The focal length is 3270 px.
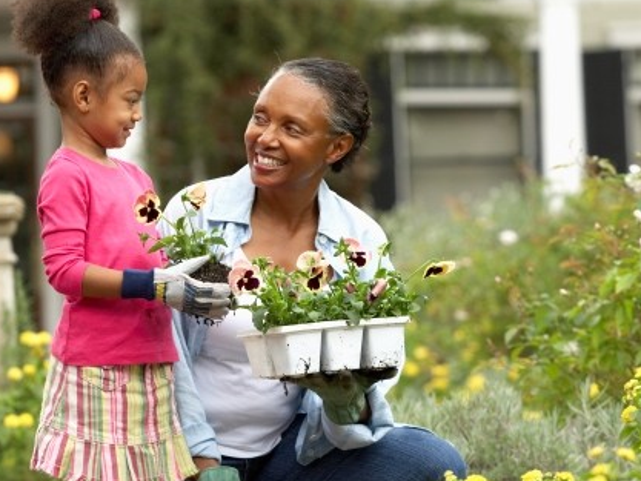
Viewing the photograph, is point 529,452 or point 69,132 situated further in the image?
point 529,452

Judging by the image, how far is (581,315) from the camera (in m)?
9.39

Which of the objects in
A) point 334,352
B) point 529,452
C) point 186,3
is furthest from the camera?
point 186,3

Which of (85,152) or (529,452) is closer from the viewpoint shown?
(85,152)

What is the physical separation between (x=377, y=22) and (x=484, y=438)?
1556cm

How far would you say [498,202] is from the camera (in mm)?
17811

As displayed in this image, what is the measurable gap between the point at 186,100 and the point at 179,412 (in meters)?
17.1

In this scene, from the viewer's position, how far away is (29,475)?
11.7 m

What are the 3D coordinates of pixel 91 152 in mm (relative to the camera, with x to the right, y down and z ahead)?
(-484, -185, 6922)

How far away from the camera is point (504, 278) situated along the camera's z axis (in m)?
12.5

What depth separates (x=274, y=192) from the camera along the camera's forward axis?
7.17 m

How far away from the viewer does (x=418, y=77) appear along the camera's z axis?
86.9 ft

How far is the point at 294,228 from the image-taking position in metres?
7.30

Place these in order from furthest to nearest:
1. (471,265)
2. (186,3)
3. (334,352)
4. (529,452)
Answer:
(186,3) → (471,265) → (529,452) → (334,352)

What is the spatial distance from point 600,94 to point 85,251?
19254 millimetres

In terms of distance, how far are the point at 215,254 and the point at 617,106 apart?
19133 mm

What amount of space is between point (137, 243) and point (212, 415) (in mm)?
471

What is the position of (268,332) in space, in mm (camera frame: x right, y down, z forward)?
(-103, 182, 6436)

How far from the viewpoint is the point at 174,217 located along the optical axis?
7.07 m

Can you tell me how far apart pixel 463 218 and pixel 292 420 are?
10093 mm

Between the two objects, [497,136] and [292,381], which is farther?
[497,136]

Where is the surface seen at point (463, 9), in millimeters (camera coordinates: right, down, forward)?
(1086, -1752, 24806)

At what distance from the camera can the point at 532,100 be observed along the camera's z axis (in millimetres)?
26416
